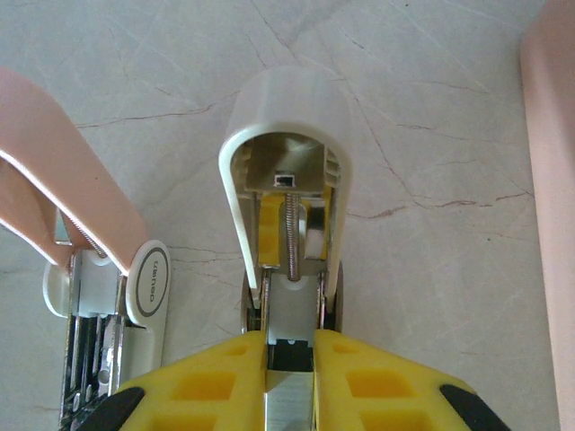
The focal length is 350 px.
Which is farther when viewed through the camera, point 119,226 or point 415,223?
point 415,223

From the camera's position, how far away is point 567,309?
110 millimetres

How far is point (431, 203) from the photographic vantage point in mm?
117

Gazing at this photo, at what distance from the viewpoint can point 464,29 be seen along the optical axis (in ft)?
0.404

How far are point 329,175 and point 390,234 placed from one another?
5.9 centimetres

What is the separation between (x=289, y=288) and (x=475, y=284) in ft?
0.208

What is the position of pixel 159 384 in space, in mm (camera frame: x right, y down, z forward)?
(-23, 31, 64)

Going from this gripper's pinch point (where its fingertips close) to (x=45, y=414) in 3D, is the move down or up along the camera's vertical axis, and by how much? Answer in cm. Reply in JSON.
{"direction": "down", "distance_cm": 3.2}

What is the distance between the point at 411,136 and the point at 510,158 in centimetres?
3.3

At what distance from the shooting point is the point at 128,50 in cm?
13.3

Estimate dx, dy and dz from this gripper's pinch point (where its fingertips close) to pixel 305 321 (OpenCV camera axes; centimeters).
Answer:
(0.4, -0.7, 0.2)

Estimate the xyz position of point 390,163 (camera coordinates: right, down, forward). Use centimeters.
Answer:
(3.6, -1.8, 12.0)

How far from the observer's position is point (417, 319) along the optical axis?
11.3cm

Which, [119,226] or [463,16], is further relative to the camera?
[463,16]

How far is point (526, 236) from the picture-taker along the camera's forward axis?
0.114 meters

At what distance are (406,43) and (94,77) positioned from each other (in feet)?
0.380

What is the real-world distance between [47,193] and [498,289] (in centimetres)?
12.6

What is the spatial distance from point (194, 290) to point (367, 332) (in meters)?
0.059

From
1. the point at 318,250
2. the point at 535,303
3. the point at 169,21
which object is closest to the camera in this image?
the point at 318,250

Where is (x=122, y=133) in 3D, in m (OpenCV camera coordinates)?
(-0.059, -0.031, 0.129)

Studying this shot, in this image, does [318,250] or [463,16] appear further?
[463,16]

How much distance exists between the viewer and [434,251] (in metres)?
0.115

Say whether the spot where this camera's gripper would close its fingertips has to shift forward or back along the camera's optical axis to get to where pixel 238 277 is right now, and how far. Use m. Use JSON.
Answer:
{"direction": "forward", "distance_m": 0.027}

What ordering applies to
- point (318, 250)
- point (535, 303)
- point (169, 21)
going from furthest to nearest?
point (169, 21), point (535, 303), point (318, 250)

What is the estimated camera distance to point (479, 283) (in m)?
0.113

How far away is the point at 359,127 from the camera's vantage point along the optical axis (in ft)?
0.400

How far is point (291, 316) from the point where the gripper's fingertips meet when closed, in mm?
9
